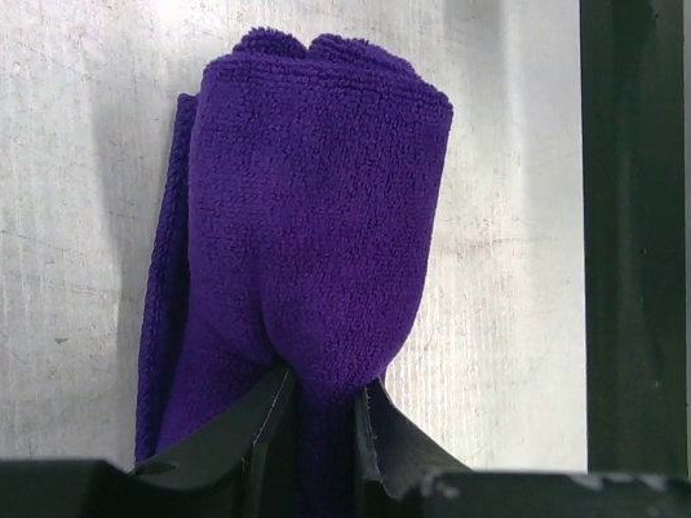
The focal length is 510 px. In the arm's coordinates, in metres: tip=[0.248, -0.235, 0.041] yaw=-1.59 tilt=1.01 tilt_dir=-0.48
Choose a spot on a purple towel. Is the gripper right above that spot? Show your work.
Purple towel: at (309, 154)
Where the gripper would land: (325, 374)
Offset right in the picture: about -0.022 m
Offset up in the picture: about 0.054 m
Picture right, in the arm's axes = (cos(yaw), sin(yaw)) = (cos(-1.59), sin(-1.59)) = (-0.019, -1.000)
Picture up, in the arm's axes = (-sin(yaw), cos(yaw)) = (1.000, -0.019)
Move = offset right * picture right + offset up * picture up = -0.022 * (-0.019, -1.000) + 0.054 * (1.000, -0.019) = (0.054, 0.021) m
New position = tip + move = (0.248, -0.235) + (0.054, 0.021) = (0.302, -0.214) m
Length of the move = sqrt(0.054^2 + 0.021^2) = 0.058 m
Lined up (within 0.02 m)? 0.058 >= 0.02, so no
